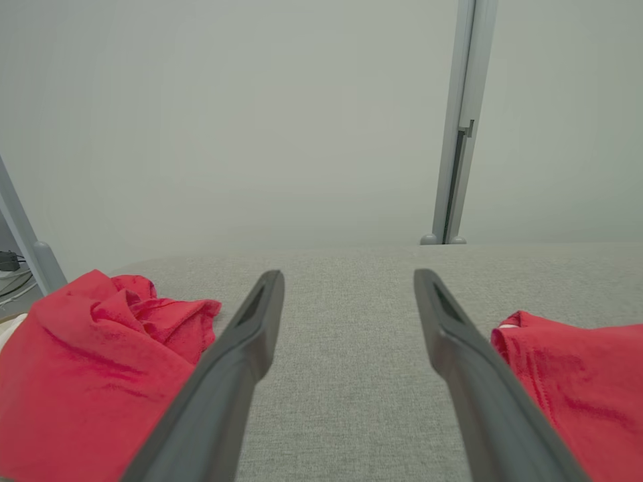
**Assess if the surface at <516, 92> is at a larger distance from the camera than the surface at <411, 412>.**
Yep.

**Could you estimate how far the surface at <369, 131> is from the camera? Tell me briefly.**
Around 70.1 centimeters.

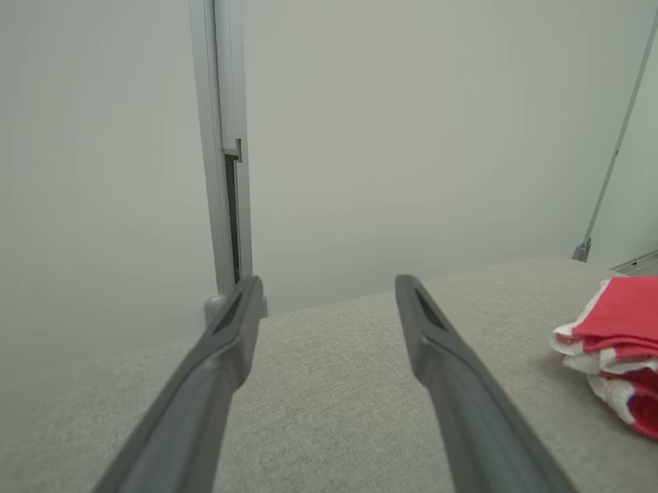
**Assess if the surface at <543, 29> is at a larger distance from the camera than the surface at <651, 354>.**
Yep.

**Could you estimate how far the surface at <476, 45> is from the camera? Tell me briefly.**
Around 63.1 centimeters.

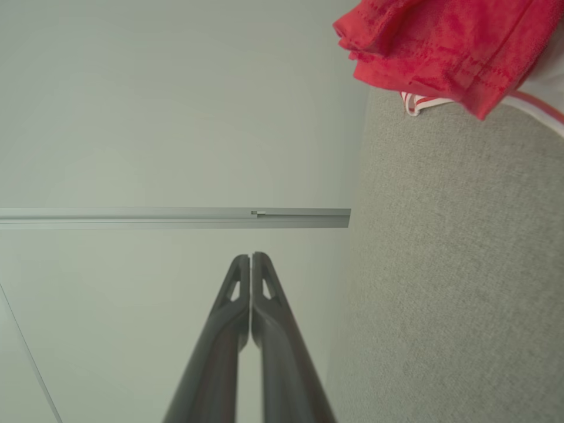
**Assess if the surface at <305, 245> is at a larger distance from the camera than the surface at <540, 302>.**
Yep.

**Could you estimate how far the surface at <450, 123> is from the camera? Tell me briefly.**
Around 21.7 centimeters.

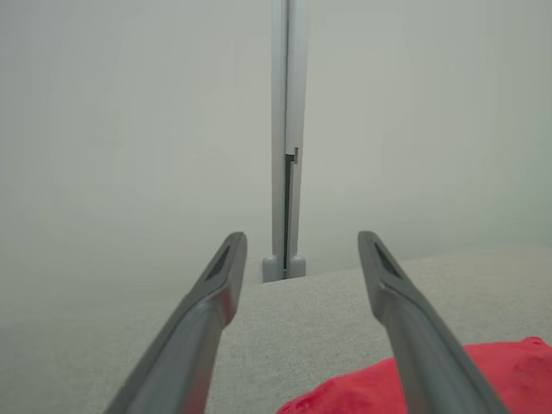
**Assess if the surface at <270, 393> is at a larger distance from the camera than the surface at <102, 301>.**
Nope.

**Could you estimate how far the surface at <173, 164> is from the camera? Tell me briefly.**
Around 59.2 centimeters.

